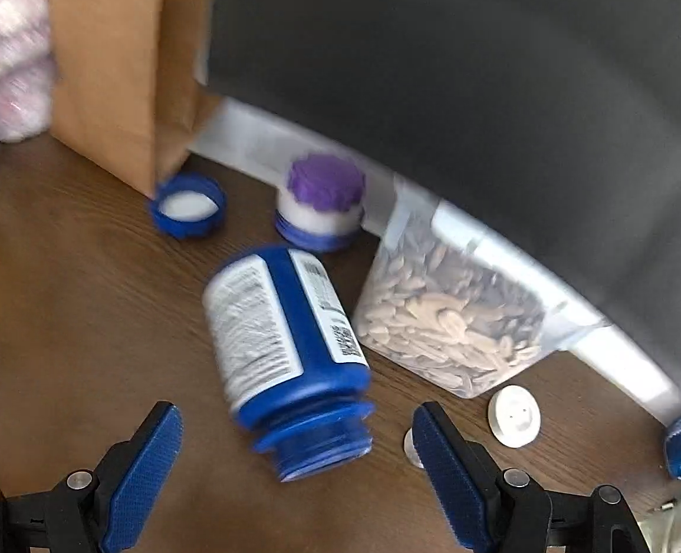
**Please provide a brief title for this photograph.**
Containers and Lids Before a Robotic Gripper

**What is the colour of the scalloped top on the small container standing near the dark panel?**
The scalloped top is purple.

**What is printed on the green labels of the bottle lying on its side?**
The labels are white, not green.

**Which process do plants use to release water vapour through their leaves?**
Plants release water vapour through their leaves by transpiration.

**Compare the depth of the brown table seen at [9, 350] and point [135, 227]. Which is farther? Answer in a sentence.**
Point [135, 227], it's more distant.

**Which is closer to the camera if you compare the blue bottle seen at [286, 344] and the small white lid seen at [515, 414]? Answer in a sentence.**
The closer one is the blue bottle.

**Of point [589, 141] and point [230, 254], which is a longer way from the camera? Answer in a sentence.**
That's point [230, 254].

